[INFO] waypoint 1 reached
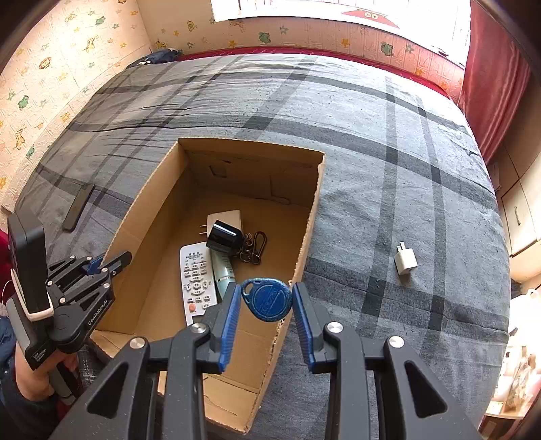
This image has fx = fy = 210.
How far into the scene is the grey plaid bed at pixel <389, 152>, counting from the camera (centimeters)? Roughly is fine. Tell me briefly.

Close to 36 centimeters.

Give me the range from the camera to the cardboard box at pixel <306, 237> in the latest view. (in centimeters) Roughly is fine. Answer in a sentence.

It's 18 centimeters away.

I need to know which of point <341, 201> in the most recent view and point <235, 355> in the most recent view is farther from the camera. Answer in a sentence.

Point <341, 201> in the most recent view sits farther back.

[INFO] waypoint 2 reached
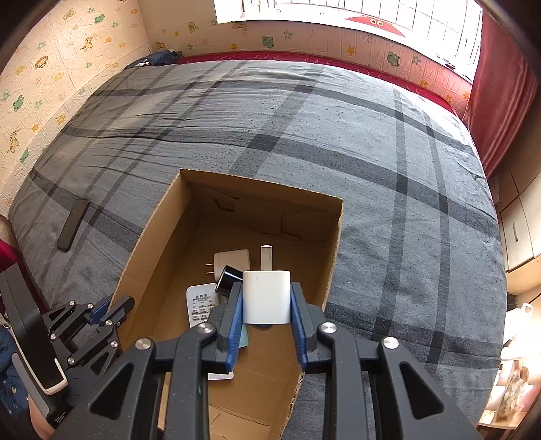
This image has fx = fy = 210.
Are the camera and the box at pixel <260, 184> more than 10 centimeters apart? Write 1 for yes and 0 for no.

1

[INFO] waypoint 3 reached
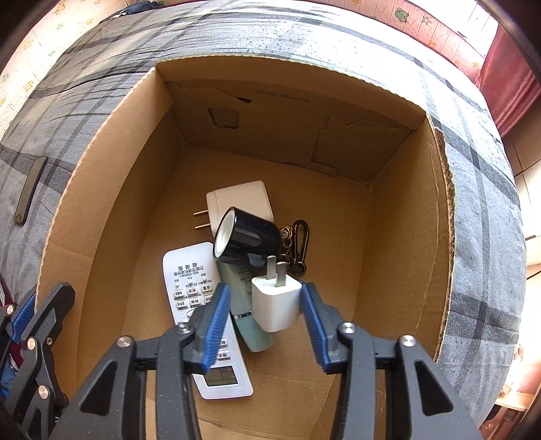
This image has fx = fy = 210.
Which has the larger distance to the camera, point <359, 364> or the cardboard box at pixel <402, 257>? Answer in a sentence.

The farther one is the cardboard box at pixel <402, 257>.

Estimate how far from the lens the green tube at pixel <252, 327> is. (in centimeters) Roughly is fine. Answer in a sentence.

I'd estimate 14 centimeters.

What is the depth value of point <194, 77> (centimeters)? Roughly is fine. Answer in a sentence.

That's 12 centimeters.

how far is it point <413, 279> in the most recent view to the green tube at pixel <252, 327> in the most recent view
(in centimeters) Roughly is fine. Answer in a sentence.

I'd say 11 centimeters.

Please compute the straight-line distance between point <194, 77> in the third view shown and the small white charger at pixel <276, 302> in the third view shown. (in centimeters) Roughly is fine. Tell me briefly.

approx 17 centimeters

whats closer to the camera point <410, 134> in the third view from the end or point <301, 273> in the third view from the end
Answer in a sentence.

Pretty sure it's point <301, 273> in the third view from the end.

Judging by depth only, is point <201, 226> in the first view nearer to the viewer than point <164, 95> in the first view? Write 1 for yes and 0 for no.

1

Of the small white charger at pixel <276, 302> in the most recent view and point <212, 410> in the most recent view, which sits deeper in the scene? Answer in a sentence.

Point <212, 410> in the most recent view is the farther one.

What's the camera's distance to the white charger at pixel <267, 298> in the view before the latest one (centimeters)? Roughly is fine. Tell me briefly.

Somewhere near 10 centimeters.

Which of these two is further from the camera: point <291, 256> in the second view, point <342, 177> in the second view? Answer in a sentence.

Point <342, 177> in the second view is further.

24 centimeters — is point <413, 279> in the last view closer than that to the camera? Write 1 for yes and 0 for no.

1

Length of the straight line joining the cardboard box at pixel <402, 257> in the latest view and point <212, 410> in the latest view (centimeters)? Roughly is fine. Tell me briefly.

Best guess: 21 centimeters.

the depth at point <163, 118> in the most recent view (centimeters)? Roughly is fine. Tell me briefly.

Somewhere near 15 centimeters.

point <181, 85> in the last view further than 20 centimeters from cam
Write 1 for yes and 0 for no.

0

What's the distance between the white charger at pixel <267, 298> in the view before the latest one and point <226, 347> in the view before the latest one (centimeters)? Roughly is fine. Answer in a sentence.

The distance is about 4 centimeters.

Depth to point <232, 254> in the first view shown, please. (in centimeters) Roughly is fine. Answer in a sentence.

Point <232, 254> in the first view shown sits about 27 centimeters away.

